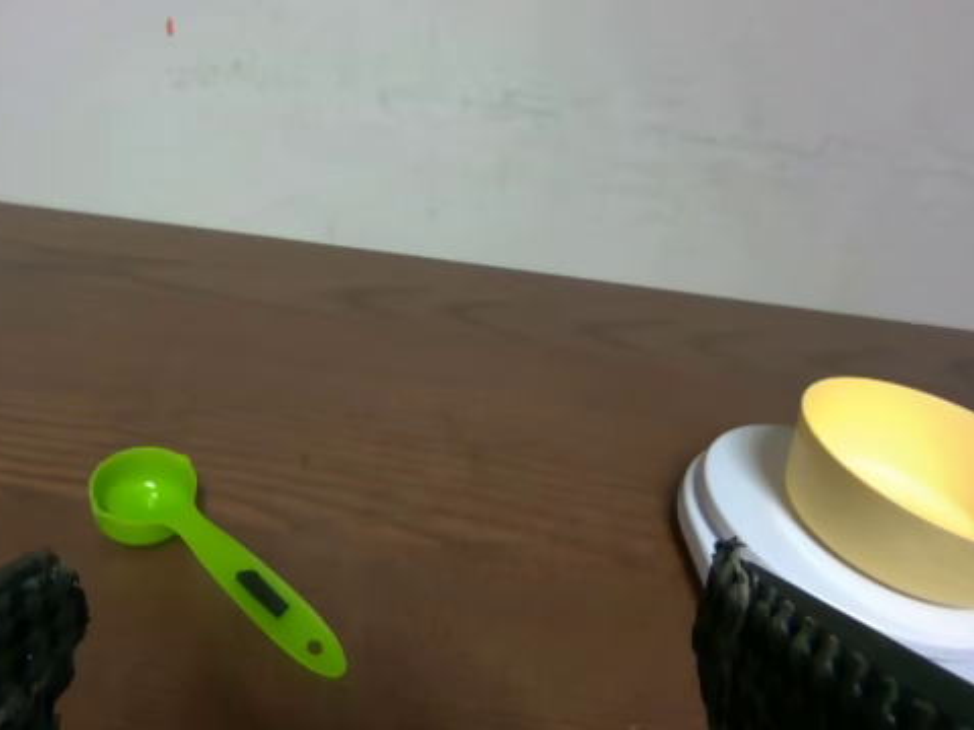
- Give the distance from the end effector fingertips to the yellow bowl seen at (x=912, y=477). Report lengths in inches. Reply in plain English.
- The distance separating the yellow bowl seen at (x=912, y=477) from the fingertips is 14in.
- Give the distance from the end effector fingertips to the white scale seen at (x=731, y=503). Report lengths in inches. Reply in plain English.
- The distance separating the white scale seen at (x=731, y=503) from the fingertips is 11in.
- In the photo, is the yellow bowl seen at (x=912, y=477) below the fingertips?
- No.
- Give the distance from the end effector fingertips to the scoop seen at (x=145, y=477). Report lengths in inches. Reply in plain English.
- The distance separating the scoop seen at (x=145, y=477) from the fingertips is 10in.
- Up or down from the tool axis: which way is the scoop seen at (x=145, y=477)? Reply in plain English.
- In gripper coordinates, pointing straight at the scoop seen at (x=145, y=477) requires the gripper to move down.
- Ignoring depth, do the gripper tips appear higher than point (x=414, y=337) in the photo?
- No.
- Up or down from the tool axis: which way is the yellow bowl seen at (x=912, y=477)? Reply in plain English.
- In the gripper's frame, the vertical direction toward the yellow bowl seen at (x=912, y=477) is down.
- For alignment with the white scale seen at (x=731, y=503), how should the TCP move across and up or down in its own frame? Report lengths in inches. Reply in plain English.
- To center the white scale seen at (x=731, y=503) on the tool axis, the gripper moves 6in right and 5in down.
